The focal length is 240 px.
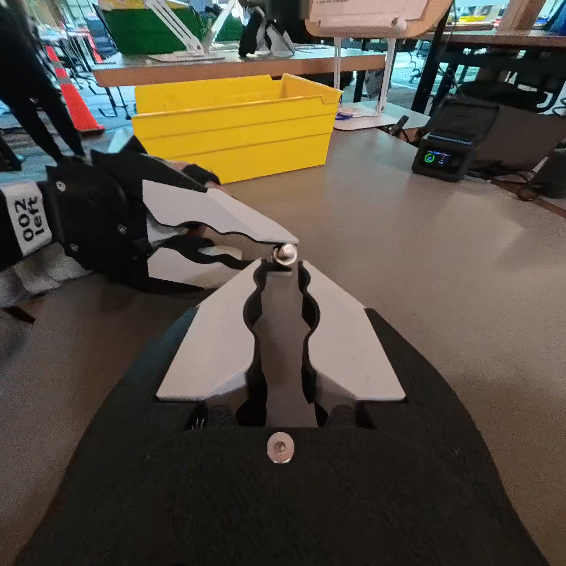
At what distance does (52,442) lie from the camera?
5.71 inches

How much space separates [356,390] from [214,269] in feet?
0.412

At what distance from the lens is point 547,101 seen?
167.3 cm

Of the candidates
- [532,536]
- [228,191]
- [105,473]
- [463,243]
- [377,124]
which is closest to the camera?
[105,473]

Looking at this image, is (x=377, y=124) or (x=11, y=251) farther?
(x=377, y=124)

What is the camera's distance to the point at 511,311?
0.204 m

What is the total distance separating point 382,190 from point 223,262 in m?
0.294

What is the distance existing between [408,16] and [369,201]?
1.316ft

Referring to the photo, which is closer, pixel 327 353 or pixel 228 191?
pixel 327 353

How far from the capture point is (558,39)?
3.444 feet

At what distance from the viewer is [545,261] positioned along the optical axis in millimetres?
245

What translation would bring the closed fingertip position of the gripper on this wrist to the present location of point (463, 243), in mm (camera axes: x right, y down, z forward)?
(203, -31, 114)

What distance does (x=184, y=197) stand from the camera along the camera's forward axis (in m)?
0.145

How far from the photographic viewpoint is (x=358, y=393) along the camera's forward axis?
0.065 m

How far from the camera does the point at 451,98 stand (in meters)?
0.351

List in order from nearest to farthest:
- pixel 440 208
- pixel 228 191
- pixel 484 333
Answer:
pixel 484 333
pixel 440 208
pixel 228 191

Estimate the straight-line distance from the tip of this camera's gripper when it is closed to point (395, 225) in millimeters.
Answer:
206

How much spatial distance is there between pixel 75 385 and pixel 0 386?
0.174ft

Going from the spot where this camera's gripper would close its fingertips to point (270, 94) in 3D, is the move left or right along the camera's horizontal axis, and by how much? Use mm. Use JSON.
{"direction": "left", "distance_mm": 25}

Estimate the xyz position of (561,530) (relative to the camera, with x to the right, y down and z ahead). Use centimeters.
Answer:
(13.7, 12.2, 11.7)

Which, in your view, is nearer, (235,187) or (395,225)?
(395,225)

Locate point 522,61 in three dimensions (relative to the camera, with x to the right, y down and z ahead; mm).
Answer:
(1235, -1140, 1223)

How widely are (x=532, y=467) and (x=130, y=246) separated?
27.7 cm

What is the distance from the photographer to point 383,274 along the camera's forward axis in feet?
0.777

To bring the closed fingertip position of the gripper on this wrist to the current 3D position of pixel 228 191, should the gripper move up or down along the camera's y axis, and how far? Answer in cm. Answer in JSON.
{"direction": "up", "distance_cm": 12.5}

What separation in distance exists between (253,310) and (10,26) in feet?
9.959

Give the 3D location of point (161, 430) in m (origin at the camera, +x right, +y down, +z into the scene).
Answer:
(-0.029, 0.035, 0.057)
